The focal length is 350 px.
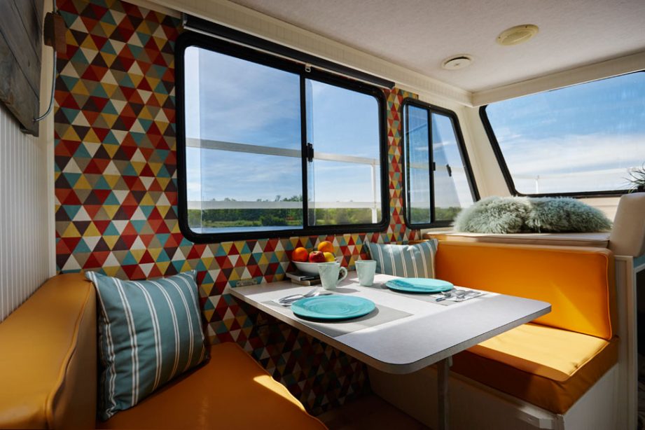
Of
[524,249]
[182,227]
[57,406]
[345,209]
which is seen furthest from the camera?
[345,209]

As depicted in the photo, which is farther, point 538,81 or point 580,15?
point 538,81

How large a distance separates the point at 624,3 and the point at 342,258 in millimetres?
2196

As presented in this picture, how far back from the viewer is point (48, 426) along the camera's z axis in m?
0.45

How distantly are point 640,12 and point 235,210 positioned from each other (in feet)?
8.61

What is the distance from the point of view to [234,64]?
211cm

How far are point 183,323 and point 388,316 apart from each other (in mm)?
855

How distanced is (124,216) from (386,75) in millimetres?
2044

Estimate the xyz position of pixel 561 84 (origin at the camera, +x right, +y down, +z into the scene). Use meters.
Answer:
(2.00, -1.09, 2.92)

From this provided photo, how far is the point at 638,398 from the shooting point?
7.34 feet

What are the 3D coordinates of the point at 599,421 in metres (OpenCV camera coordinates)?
(1.34, 1.00, 1.69)

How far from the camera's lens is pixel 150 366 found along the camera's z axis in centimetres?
132

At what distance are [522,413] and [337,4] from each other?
7.13 feet

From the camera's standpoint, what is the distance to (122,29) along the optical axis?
1693 millimetres

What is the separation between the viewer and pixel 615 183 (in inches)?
118

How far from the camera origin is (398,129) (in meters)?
2.94

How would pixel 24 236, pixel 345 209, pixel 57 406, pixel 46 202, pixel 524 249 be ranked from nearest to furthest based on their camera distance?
pixel 57 406 < pixel 24 236 < pixel 46 202 < pixel 524 249 < pixel 345 209

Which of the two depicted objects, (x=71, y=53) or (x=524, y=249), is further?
(x=524, y=249)

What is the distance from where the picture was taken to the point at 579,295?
1905 millimetres

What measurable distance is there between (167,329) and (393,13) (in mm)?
1996

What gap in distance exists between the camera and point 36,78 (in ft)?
3.96

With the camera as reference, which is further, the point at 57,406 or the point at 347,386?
the point at 347,386

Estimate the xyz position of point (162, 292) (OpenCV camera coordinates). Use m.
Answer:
(-0.68, 0.33, 1.49)
